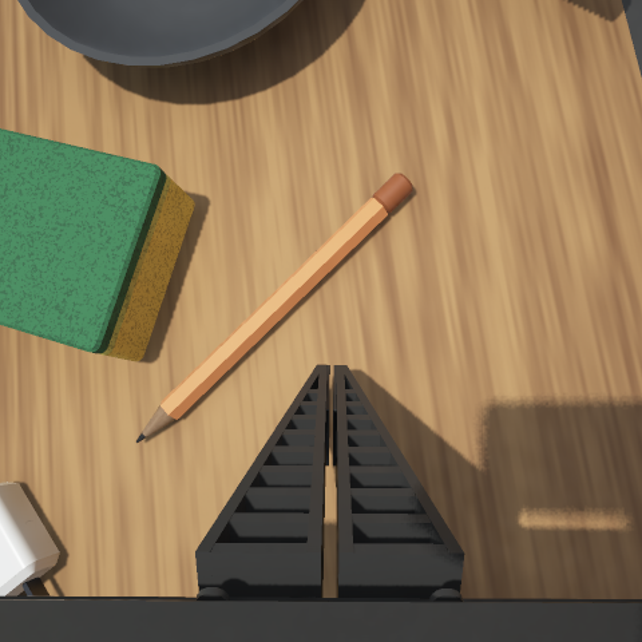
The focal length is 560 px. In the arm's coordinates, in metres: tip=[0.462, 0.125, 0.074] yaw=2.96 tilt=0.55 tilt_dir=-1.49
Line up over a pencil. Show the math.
Pencil: at (280, 302)
Where the gripper would land: (336, 392)
Error right in the image ~ -0.017 m
Error up in the image ~ 0.027 m
Image right, in the arm's axes = (cos(yaw), sin(yaw)) = (cos(2.96), sin(2.96)) = (-0.984, 0.181)
Image up, in the arm's axes = (-sin(yaw), cos(yaw)) = (-0.181, -0.984)
Move = error right * image right + error up * image up = -0.017 * (-0.984, 0.181) + 0.027 * (-0.181, -0.984) = (0.012, -0.030) m
Goal = tip + move = (0.462, 0.125) + (0.012, -0.030) = (0.474, 0.095) m
Distance to move = sqrt(0.012**2 + (-0.030)**2) = 0.032 m
Lined up before moving (within 0.02 m)? 0.032 >= 0.02, so no
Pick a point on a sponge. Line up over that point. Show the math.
Sponge: at (27, 234)
Where the gripper would land: (336, 392)
Error right in the image ~ -0.091 m
Error up in the image ~ 0.045 m
Image right, in the arm's axes = (cos(yaw), sin(yaw)) = (cos(2.96), sin(2.96)) = (-0.984, 0.181)
Image up, in the arm's axes = (-sin(yaw), cos(yaw)) = (-0.181, -0.984)
Move = error right * image right + error up * image up = -0.091 * (-0.984, 0.181) + 0.045 * (-0.181, -0.984) = (0.081, -0.061) m
Goal = tip + move = (0.462, 0.125) + (0.081, -0.061) = (0.543, 0.064) m
Distance to move = sqrt(0.081**2 + (-0.061)**2) = 0.101 m
Lined up before moving (within 0.02 m)? 0.101 >= 0.02, so no
